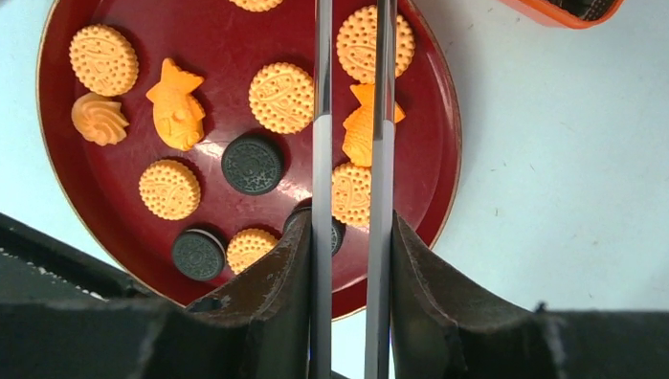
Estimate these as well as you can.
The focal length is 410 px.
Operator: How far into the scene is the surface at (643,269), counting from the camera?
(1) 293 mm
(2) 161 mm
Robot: 1
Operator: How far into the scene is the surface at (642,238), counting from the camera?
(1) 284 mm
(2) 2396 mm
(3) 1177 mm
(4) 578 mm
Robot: 1
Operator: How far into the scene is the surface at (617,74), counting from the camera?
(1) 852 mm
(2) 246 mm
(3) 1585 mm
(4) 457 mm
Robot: 2
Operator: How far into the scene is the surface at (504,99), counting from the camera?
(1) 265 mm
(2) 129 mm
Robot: 1
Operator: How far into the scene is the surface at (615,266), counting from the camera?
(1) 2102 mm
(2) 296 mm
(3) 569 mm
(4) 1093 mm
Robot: 2
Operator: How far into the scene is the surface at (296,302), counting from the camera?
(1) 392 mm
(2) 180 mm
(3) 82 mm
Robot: 3
